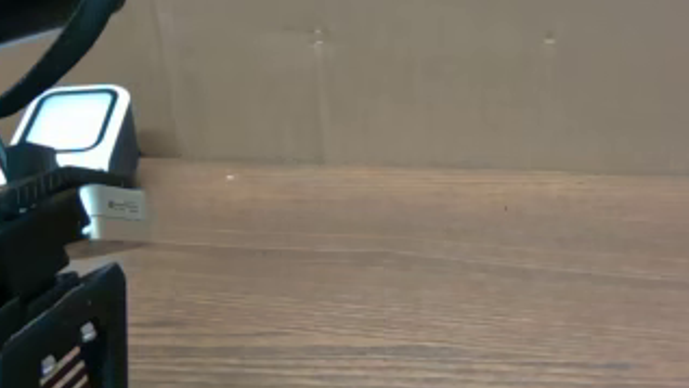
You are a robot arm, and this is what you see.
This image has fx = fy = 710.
Query: How far into the scene is the spot at (137, 345), counting from the camera?
A) 857 mm
B) 421 mm
C) 101 mm
D) 207 mm
Result: B
Query: Is the spot at (369, 79) located more distant from the camera compared to the spot at (300, 298)?
A) No
B) Yes
Result: B
Query: Which is closer to where the photo was taken from, the spot at (345, 324) or the spot at (434, 74)?
A) the spot at (434, 74)
B) the spot at (345, 324)
Result: B
Query: distance from camera to the spot at (547, 18)?
A) 563 mm
B) 249 mm
C) 847 mm
D) 374 mm
Result: A
Query: Calculate the distance from the spot at (369, 79) to the spot at (300, 298).
A) 237 mm
B) 502 mm
C) 53 mm
D) 112 mm
Result: A
Query: how far is the spot at (137, 345) from the spot at (538, 24) in real life
A) 389 mm
B) 709 mm
Result: A
Query: Check: the spot at (538, 24) nearer than 400 mm to camera?
A) No
B) Yes
Result: A
